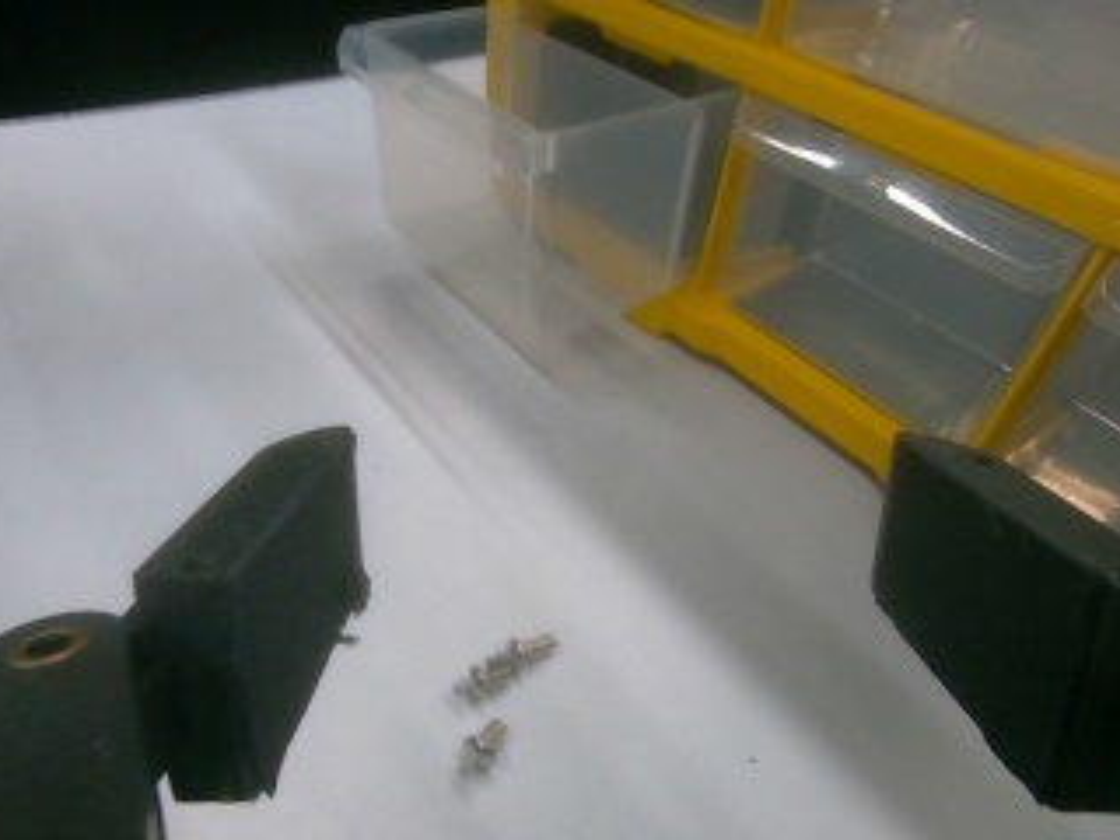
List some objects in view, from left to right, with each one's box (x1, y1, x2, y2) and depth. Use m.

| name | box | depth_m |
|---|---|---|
| clear plastic drawer | [340, 10, 704, 368] | 0.224 |
| small silver screw | [455, 662, 518, 700] | 0.199 |
| small silver screw | [458, 718, 508, 777] | 0.186 |
| small silver screw | [500, 634, 556, 665] | 0.208 |
| clear plastic drawer | [721, 102, 1088, 438] | 0.237 |

